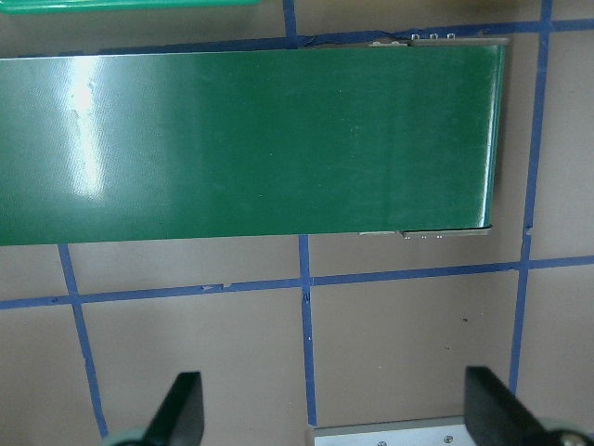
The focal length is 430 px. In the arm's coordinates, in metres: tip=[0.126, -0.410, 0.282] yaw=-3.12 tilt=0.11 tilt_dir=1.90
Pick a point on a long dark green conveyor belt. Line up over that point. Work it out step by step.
Long dark green conveyor belt: at (343, 139)
Where the gripper would land: (304, 236)
Gap right in the picture ≈ 0.034 m
Gap up in the picture ≈ 0.080 m
Picture right, in the arm's axes = (cos(yaw), sin(yaw)) = (cos(-3.12), sin(-3.12)) = (-1.000, -0.022)
Picture up, in the arm's axes = (-sin(yaw), cos(yaw)) = (0.022, -1.000)
Move = gap right × picture right + gap up × picture up = 0.034 × (-1.000, -0.022) + 0.080 × (0.022, -1.000) = (-0.032, -0.081) m
Goal = tip + move = (0.126, -0.410) + (-0.032, -0.081) = (0.094, -0.491) m
Length of the move = √((-0.032)² + (-0.081)²) = 0.087 m
Lined up before moving (within 0.02 m)? 0.087 ≥ 0.02, so no
